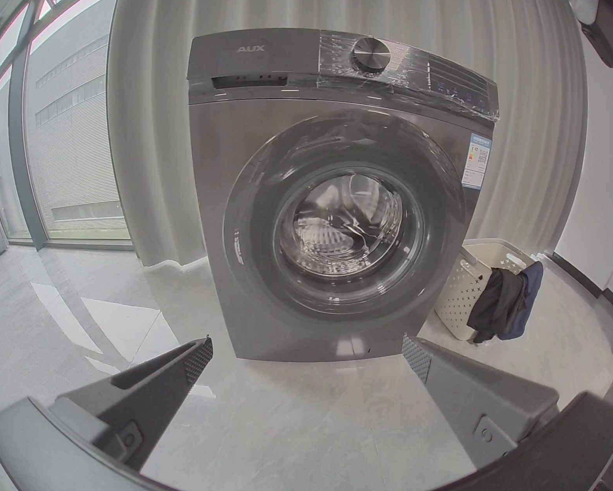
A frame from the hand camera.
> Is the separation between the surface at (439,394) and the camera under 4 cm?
no
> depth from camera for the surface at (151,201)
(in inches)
Estimated at 33.4 in.
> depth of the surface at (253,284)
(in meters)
Estimated at 0.408 m.
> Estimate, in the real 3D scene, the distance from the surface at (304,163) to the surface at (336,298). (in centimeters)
About 31.6 cm, straight-line.
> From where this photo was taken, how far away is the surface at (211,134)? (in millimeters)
Close to 291 mm.
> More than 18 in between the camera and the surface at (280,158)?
no
